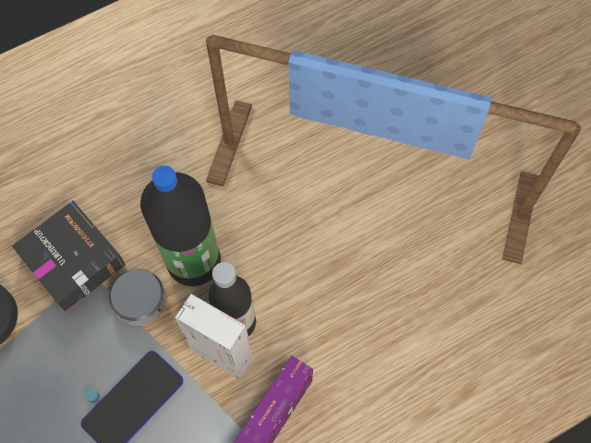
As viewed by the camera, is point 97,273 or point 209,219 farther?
point 97,273

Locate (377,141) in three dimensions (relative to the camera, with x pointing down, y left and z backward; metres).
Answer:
(-0.136, -0.139, -1.435)

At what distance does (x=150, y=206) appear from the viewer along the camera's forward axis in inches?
43.70

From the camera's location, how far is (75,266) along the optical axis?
4.267 ft

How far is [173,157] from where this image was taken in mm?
1428

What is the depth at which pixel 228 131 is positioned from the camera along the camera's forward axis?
1.38 metres

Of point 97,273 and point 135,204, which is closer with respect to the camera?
point 97,273

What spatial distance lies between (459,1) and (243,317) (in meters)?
0.74

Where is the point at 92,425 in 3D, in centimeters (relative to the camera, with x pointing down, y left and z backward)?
(30.2, 30.0, -124.4)

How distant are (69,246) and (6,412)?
265mm

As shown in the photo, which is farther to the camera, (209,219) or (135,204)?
(135,204)

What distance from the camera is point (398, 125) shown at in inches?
47.00

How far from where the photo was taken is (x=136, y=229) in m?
1.38

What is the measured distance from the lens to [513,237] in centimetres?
135.2

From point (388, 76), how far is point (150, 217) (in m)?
0.37

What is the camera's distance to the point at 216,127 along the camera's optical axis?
1449mm

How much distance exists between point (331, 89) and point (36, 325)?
59.1 cm
